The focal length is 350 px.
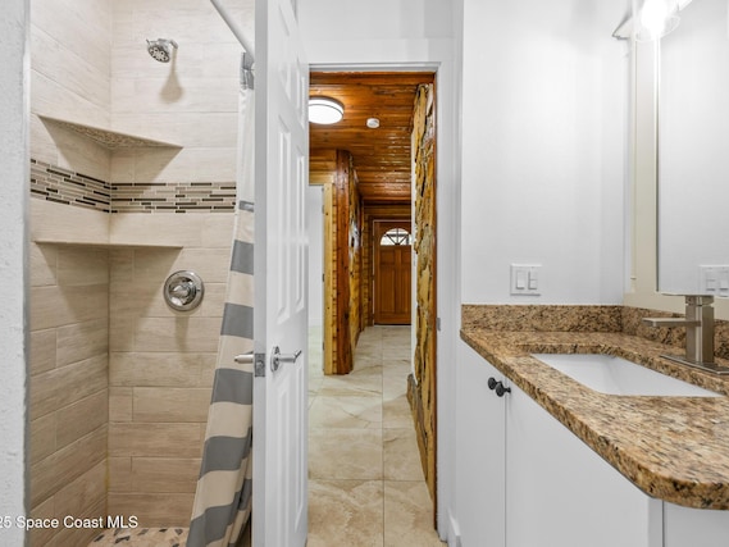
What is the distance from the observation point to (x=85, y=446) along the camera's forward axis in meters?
1.52

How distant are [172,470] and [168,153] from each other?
1.43 meters

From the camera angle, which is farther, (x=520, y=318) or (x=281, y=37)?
(x=520, y=318)

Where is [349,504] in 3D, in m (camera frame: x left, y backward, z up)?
(0.07, -1.78, -1.16)

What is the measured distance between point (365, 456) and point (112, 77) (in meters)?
2.39

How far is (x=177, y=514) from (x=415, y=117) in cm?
286

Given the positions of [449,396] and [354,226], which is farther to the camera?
[354,226]

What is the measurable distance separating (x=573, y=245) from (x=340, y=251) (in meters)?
2.67

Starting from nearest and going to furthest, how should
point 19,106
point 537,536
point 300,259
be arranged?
1. point 19,106
2. point 537,536
3. point 300,259

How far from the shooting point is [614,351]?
110 centimetres

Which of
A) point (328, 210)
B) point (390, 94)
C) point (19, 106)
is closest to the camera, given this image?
point (19, 106)

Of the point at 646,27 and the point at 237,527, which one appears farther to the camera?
the point at 237,527

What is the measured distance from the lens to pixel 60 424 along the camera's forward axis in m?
1.41

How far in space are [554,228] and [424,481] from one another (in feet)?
4.94

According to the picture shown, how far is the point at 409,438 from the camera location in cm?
242

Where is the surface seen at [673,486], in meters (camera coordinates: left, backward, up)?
(-0.34, -0.38, -0.23)

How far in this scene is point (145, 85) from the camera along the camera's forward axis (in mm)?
1610

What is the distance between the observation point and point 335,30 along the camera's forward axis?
62.4 inches

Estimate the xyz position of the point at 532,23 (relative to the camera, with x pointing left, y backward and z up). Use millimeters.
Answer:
(-685, -1425, 1016)

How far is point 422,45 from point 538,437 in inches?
62.2

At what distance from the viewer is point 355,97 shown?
2.76 meters

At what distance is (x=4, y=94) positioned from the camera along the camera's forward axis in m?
0.45

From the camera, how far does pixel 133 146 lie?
63.1 inches
